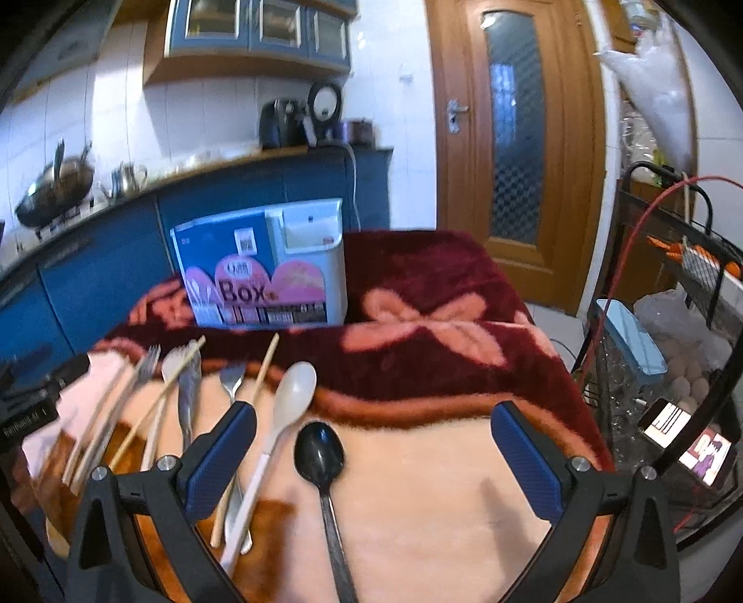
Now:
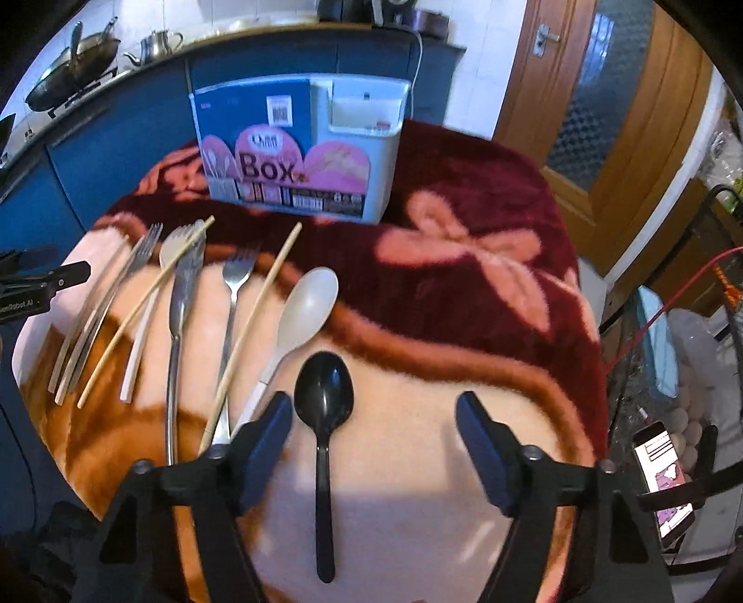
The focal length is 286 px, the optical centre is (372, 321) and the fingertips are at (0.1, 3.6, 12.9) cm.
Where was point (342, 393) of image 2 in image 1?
[333, 448]
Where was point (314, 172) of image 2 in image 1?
[281, 289]
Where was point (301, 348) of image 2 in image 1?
[294, 424]
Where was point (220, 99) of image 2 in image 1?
[197, 235]
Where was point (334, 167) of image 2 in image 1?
[296, 282]
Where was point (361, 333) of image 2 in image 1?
[342, 406]
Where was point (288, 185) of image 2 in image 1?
[262, 305]
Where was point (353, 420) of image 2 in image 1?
[347, 471]
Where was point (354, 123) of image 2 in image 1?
[304, 243]
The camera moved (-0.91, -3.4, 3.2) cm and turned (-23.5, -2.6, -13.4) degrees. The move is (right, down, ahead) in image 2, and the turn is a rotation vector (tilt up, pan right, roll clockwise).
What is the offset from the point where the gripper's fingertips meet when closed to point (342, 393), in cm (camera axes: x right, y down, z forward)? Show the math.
In image 1: (333, 448)
Lens distortion: too large to triangulate
Depth: about 13.6 cm
Right of the camera = (x - centre x) * depth / focal length = (342 - 372) * 13.6 / 286 = -1.4 cm
Down from the camera = (y - centre y) * depth / focal length = (393 - 321) * 13.6 / 286 = 3.4 cm
From the fingertips = (right, down, depth) - fingertips = (-1.4, 3.4, 13.6) - (0.1, 3.6, 12.9) = (-1.5, -0.2, 0.7) cm
Between the fingers? maybe
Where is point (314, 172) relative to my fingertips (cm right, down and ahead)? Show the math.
In image 1: (281, 289)
Lens distortion: too large to triangulate
Depth: about 19.5 cm
Right of the camera: about -4.5 cm
Down from the camera: about -11.6 cm
From the fingertips = (right, down, depth) - fingertips = (-4.5, -11.6, 19.5) - (0.1, 3.6, 12.9) = (-4.6, -15.2, 6.6) cm
Between the fingers? no
